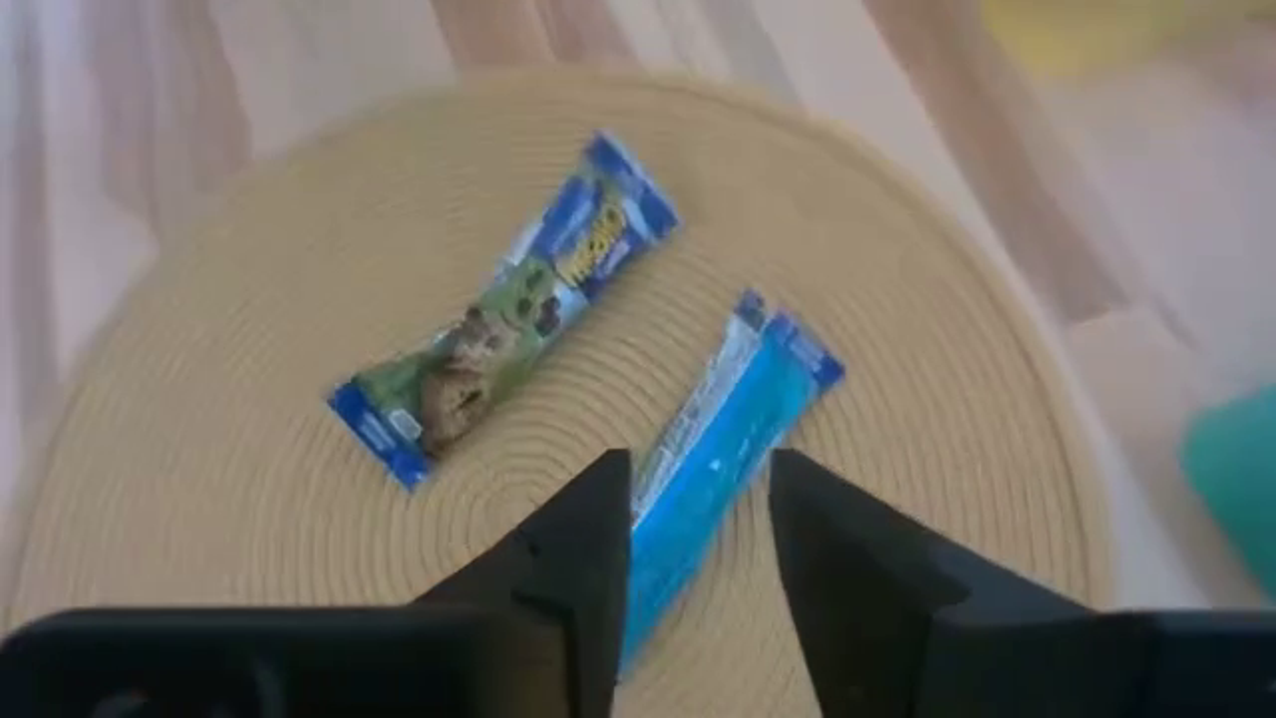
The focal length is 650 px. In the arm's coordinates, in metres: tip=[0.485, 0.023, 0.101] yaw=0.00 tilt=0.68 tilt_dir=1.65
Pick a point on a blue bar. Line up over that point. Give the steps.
Blue bar: pixel (728, 423)
Spot straight below the gripper: (696, 514)
Gap right in the image ≈ 0.011 m
Gap up in the image ≈ 0.028 m
Image right, in the arm's axes = (cos(yaw), sin(yaw)) = (cos(0.00), sin(0.00)) = (1.000, 0.000)
Image up, in the arm's axes = (-sin(yaw), cos(yaw)) = (0.000, 1.000)
Move = gap right · image right + gap up · image up = 0.011 · (1.000, 0.000) + 0.028 · (0.000, 1.000) = (0.011, 0.028) m
New position = tip + move = (0.485, 0.023) + (0.011, 0.028) = (0.496, 0.051) m
Length of the move = √(0.011² + 0.028²) = 0.030 m
Lined up before moving (within 0.02 m)? 0.030 ≥ 0.02, so no
